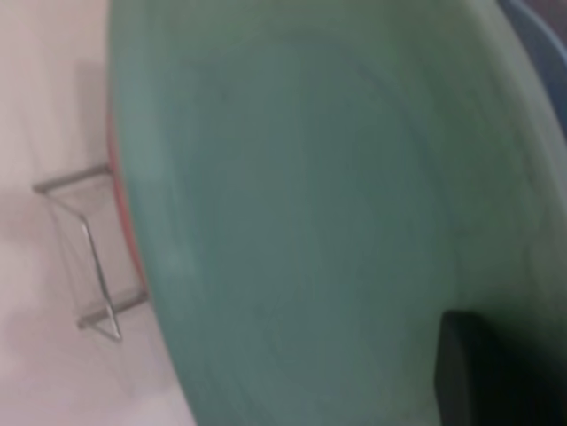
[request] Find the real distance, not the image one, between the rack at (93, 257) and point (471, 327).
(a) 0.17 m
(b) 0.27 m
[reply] b
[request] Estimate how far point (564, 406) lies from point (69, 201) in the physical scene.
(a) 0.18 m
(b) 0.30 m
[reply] b
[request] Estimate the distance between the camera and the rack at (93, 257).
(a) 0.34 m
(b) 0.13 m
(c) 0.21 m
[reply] a
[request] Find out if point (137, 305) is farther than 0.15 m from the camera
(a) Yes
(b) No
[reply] a
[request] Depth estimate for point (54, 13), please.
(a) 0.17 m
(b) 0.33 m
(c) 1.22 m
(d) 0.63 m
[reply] b
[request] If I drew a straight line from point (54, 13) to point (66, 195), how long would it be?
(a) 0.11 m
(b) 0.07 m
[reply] a
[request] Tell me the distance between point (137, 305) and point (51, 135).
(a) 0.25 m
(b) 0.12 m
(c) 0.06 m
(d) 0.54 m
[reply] b
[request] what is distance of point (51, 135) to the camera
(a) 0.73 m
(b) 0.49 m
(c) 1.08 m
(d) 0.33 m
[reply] d
